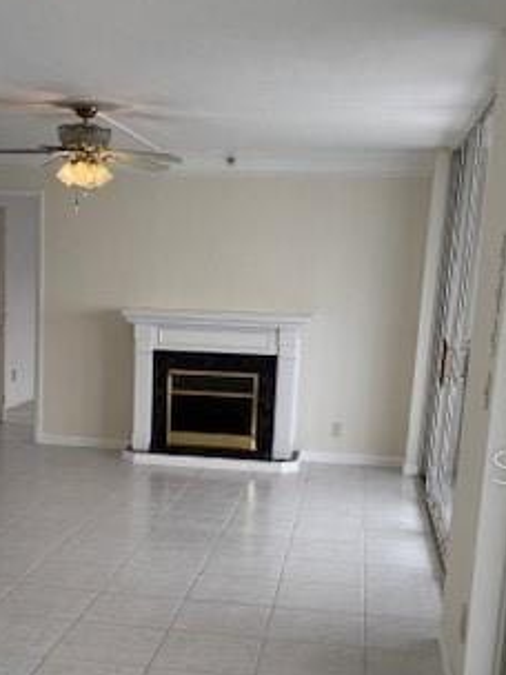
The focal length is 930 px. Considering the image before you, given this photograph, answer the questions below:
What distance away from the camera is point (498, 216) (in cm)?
324

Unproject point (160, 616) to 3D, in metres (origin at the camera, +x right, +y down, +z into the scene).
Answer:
(-0.38, 1.17, 3.77)

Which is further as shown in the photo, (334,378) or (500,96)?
(334,378)

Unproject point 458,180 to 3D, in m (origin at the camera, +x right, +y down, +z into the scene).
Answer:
(1.35, -1.01, 6.55)

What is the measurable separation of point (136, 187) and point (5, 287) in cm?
190

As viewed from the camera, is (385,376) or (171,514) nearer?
(171,514)

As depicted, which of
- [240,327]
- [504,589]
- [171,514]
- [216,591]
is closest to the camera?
[504,589]

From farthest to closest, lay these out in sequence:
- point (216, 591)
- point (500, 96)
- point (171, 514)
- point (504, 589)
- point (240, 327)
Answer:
point (240, 327)
point (171, 514)
point (216, 591)
point (500, 96)
point (504, 589)

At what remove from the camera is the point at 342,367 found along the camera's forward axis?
726 centimetres

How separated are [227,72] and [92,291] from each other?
343 cm

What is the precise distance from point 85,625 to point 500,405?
1.84 m

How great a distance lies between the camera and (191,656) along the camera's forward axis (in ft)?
11.0

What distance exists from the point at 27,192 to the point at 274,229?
1.97m

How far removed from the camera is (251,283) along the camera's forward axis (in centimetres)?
728

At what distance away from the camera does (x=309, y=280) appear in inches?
285

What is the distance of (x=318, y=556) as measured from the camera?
480 cm

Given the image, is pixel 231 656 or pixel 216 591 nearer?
pixel 231 656

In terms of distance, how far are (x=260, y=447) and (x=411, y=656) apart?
3.61 meters

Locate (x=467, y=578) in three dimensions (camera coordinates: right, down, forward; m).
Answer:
(0.71, 0.80, 3.09)

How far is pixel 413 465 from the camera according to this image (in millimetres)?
7056

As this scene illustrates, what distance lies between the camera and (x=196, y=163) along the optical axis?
23.5 feet

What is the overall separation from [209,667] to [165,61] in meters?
2.51

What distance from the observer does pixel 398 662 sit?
344cm
